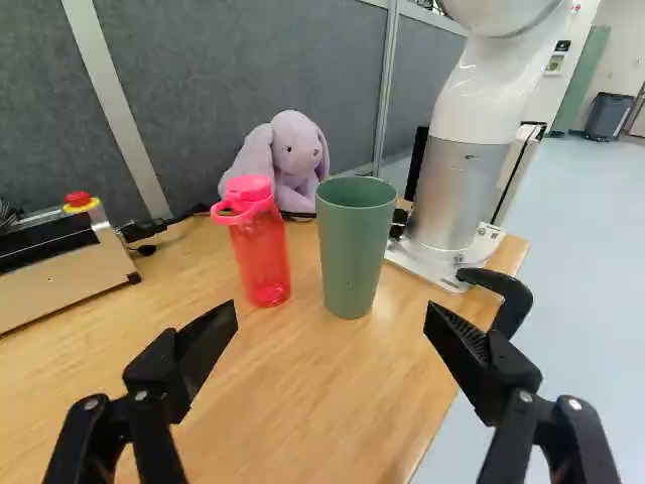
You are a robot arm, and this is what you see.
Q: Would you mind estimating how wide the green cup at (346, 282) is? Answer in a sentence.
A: It's about 7.0 cm across.
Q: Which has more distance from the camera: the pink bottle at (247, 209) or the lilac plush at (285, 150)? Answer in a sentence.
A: The lilac plush sits farther back.
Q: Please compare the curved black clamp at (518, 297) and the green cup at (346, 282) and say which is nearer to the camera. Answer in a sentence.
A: The green cup is closer to the camera.
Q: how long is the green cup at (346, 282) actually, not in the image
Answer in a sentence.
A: I'd guess 17.4 cm.
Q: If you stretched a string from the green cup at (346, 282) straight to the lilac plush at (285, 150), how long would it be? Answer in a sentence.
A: It's about 29.7 cm.
